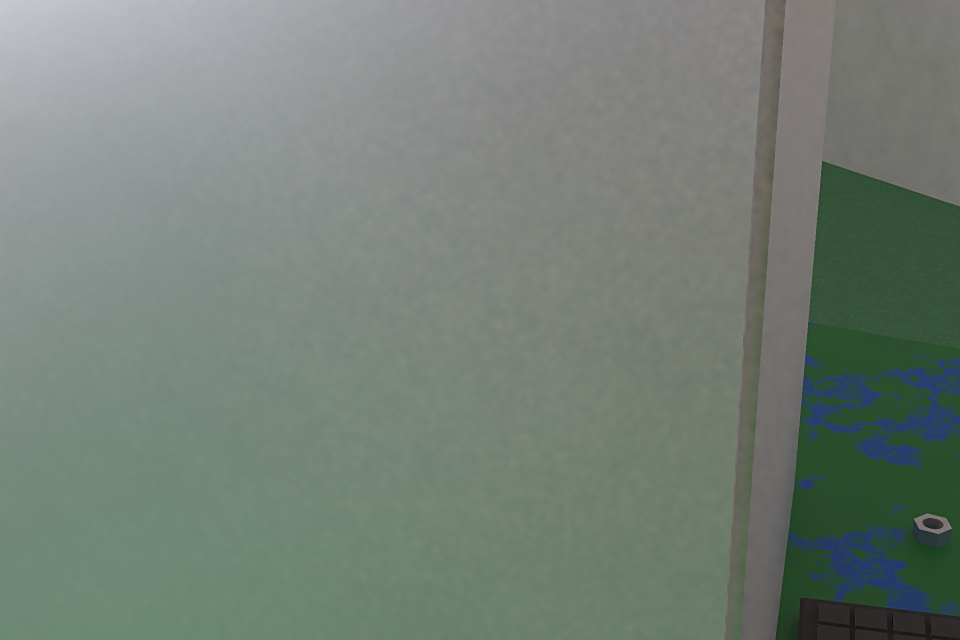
<question>From the camera, how far is the nut at (932, 530)? I need it in cm. Answer in a sentence.</question>
<answer>The estimated depth of the nut at (932, 530) from the camera is 81.3 cm.</answer>
<question>Estimate depth: the spot at pixel (209, 2). I need it in cm. Answer in a sentence.</question>
<answer>The spot at pixel (209, 2) sits 29.0 cm from the camera.</answer>
<question>Which is nearer to us in this shot, the spot at pixel (170, 46) or the spot at pixel (48, 381)? Answer in a sentence.</question>
<answer>Out of the spot at pixel (170, 46) and the spot at pixel (48, 381), closest to the camera is the spot at pixel (170, 46).</answer>
